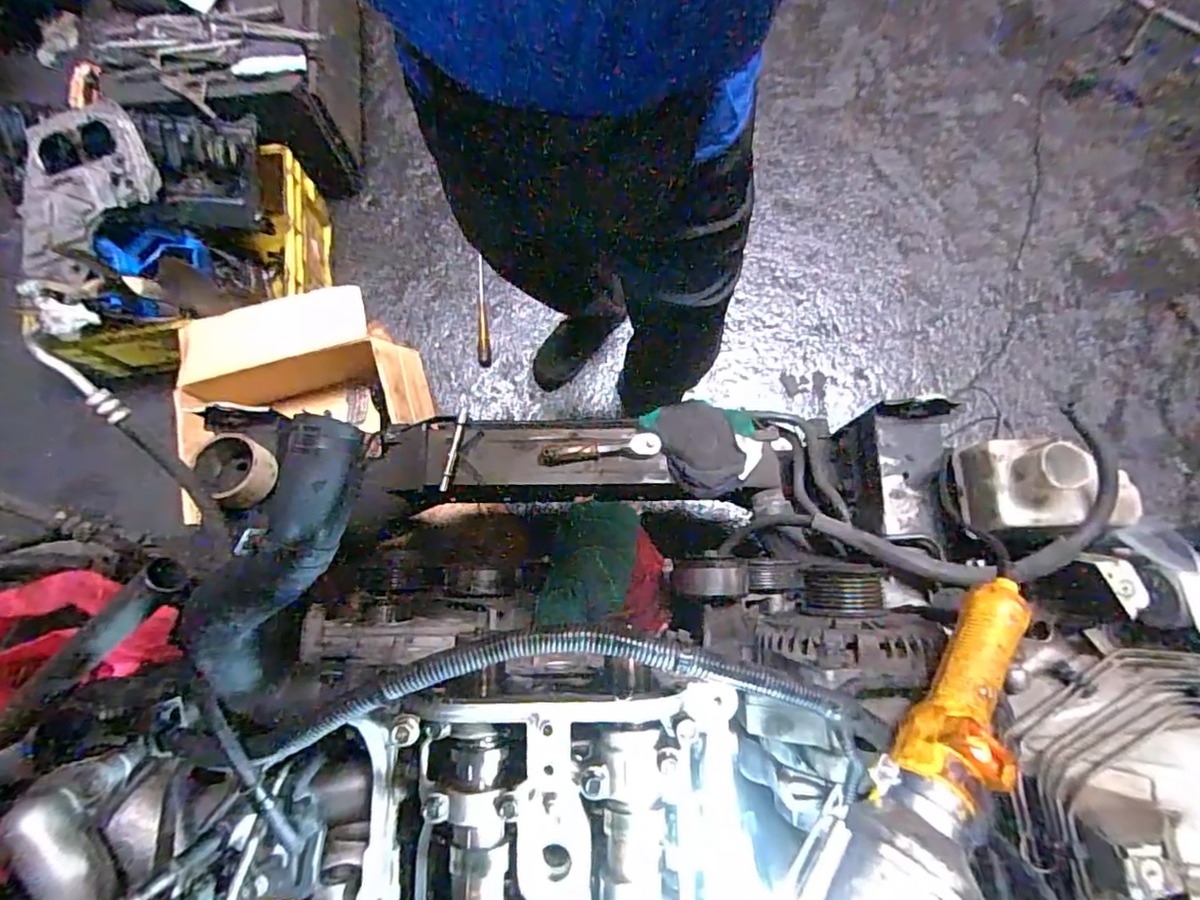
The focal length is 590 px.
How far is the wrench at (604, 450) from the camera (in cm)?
89.9
